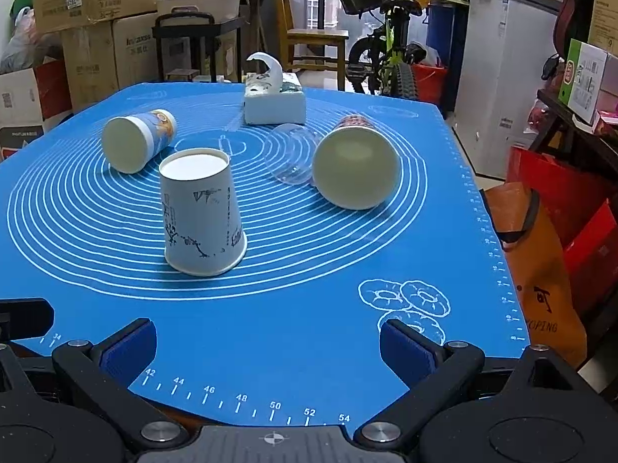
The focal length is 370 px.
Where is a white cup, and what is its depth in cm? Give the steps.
Pixel: (206, 241)
Edges: (199, 148), (207, 276)
Size in pixels = √((207 - 199)² + (276 - 148)²) = 128 px
Actual size ≈ 9.4 cm
Distance from the camera = focal length · actual size / size in pixels = 370 · 9.4 / 128 = 27.2 cm
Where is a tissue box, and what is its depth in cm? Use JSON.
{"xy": [264, 108], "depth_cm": 50.6}
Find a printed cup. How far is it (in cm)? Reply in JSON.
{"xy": [134, 139], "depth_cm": 38.6}
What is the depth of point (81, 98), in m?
0.99
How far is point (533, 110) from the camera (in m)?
1.03
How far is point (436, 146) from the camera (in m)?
0.48
